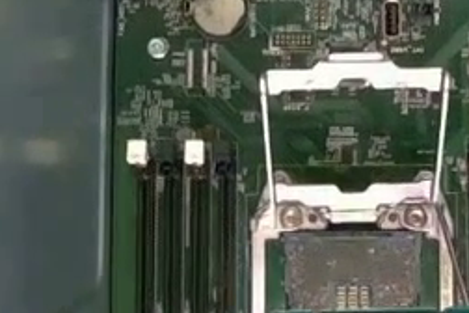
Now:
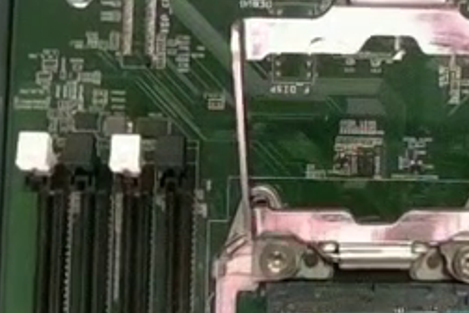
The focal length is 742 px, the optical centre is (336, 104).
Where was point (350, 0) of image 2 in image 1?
[328, 58]
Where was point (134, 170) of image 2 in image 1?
[200, 162]
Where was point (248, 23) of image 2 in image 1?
[268, 73]
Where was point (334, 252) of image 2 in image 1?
[327, 212]
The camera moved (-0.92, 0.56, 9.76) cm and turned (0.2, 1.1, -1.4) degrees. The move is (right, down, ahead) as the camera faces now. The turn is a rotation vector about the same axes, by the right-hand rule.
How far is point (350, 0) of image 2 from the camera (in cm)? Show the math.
Same point in image 1: (328, 58)
Lens distortion: small
Without the rotation = (328, 58) rotated by (-0.2, -1.1, 1.4) degrees = (315, 60)
Shift in y = 60 - 0 = 60 px
Pixels from centre = 60 - 104 = -44 px
Depth = (focal length * move down - pixels from centre * move ahead) / shift = (742 * 0.56 - (-44) * 9.76) / 60 = (415.52 - (-429.44)) / 60 = 844.96 / 60 = 14.1 cm
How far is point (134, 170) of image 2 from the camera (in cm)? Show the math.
Same point in image 1: (200, 162)
Lens distortion: small
Without the rotation = (200, 162) rotated by (-0.2, -1.1, 1.4) degrees = (184, 161)
Shift in x = 184 - 134 = 50 px
Pixels from centre = 184 - 336 = -152 px
Depth = (focal length * move right - pixels from centre * move ahead) / shift = (742 * (-0.92) - (-152) * 9.76) / 50 = (-682.64 - (-1483.52)) / 50 = 800.88 / 50 = 16.0 cm
